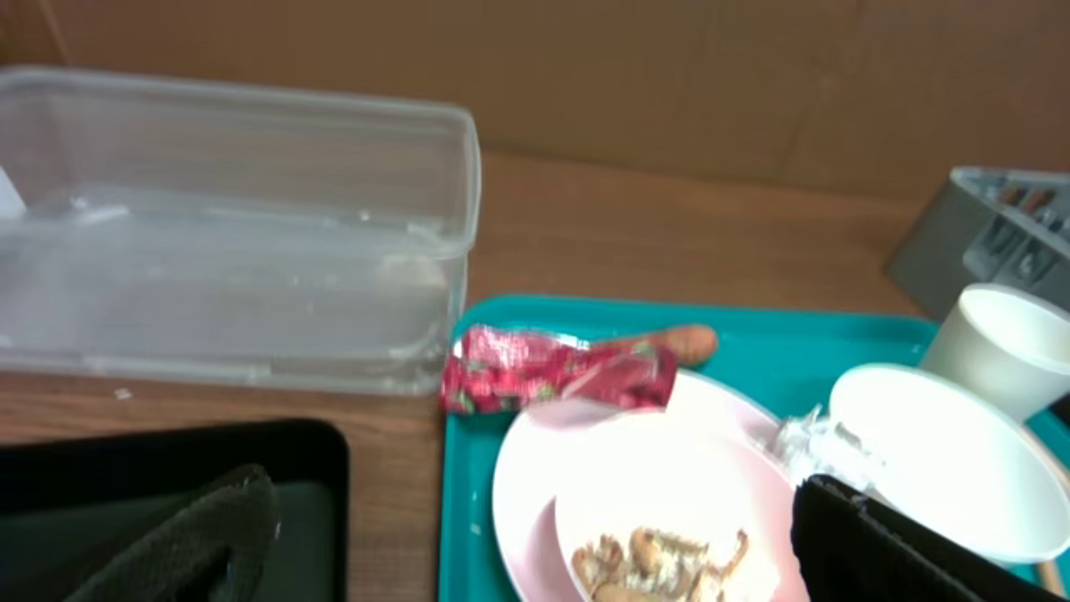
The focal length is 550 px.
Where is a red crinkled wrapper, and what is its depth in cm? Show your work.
Location: (519, 368)
Edge pixels: (445, 370), (676, 370)
Span in the image = 676 - 445 = 231 px
Actual span ≈ 13.1 cm
Depth = focal length × actual span / span in the image = 550 × 13.1 / 231 = 31.2 cm
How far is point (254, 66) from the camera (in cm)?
54.8
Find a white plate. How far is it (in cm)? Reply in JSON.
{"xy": [544, 433], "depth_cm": 30.3}
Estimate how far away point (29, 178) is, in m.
0.371
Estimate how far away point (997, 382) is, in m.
0.314
